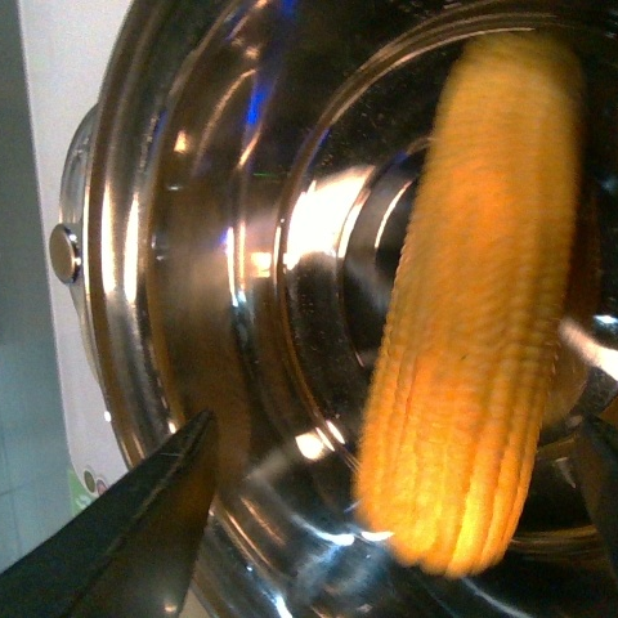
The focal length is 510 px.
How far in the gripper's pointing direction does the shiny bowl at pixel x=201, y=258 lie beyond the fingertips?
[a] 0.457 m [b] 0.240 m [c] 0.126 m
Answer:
c
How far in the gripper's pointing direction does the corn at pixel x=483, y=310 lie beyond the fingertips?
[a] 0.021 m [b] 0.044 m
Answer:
b
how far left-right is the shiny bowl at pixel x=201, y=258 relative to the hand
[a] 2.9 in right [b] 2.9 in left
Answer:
b
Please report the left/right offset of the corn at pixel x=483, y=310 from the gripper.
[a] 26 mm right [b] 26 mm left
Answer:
a
